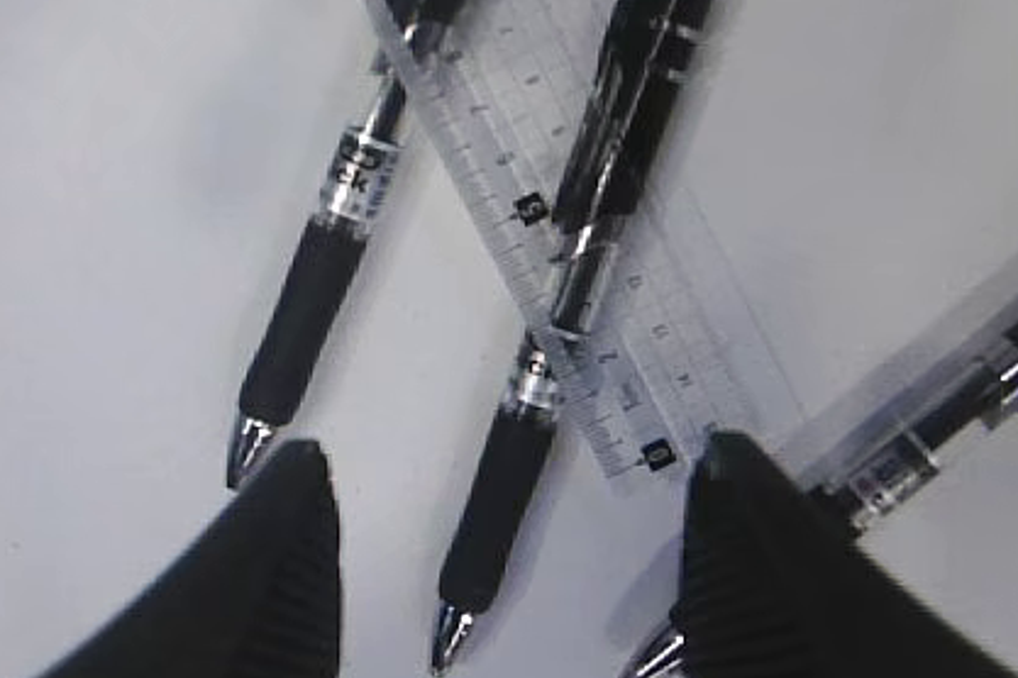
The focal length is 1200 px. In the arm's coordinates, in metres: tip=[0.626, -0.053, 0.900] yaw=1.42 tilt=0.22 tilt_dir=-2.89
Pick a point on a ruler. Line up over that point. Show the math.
Ruler: at (509, 125)
Spot straight below the gripper: (541, 238)
Offset right in the image ~ -0.006 m
Offset up in the image ~ 0.019 m
Image right, in the arm's axes = (cos(yaw), sin(yaw)) = (cos(1.42), sin(1.42)) = (0.150, 0.989)
Image up, in the arm's axes = (-sin(yaw), cos(yaw)) = (-0.989, 0.150)
Move = offset right * image right + offset up * image up = -0.006 * (0.150, 0.989) + 0.019 * (-0.989, 0.150) = (-0.020, -0.003) m
New position = tip + move = (0.626, -0.053) + (-0.020, -0.003) = (0.606, -0.056) m
Distance to move = sqrt((-0.020)**2 + (-0.003)**2) = 0.02022 m
Lined up before the move (within 0.02 m)? 0.02022 >= 0.02, so no
